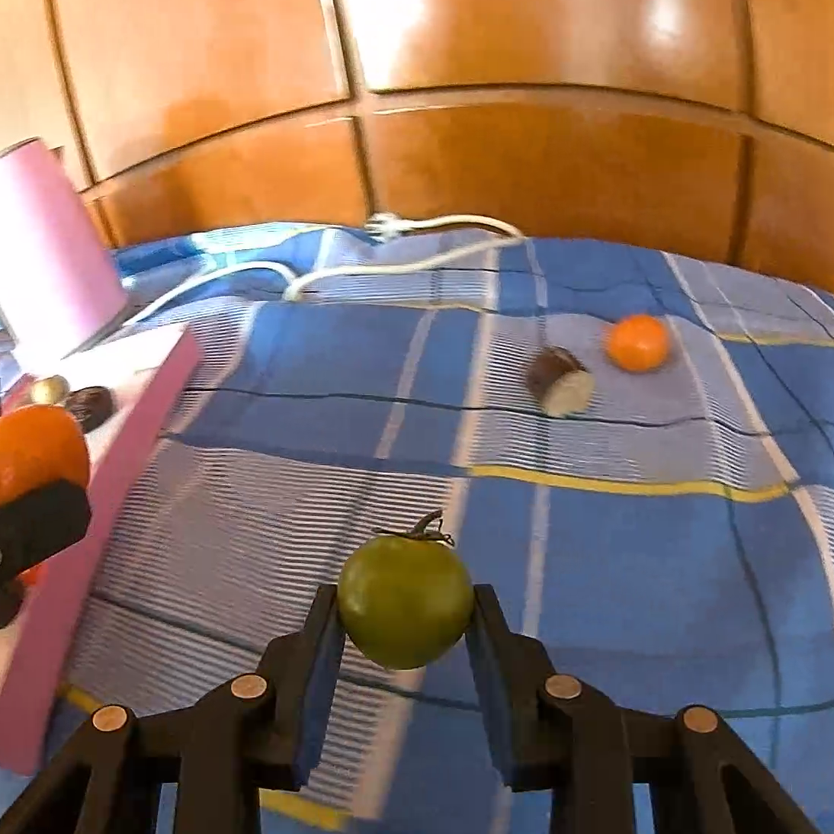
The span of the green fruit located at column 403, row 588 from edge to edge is 3.1 centimeters.
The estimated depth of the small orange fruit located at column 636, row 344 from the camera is 24.2 centimeters.
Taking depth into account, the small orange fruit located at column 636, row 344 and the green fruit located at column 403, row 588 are 21.8 centimeters apart.
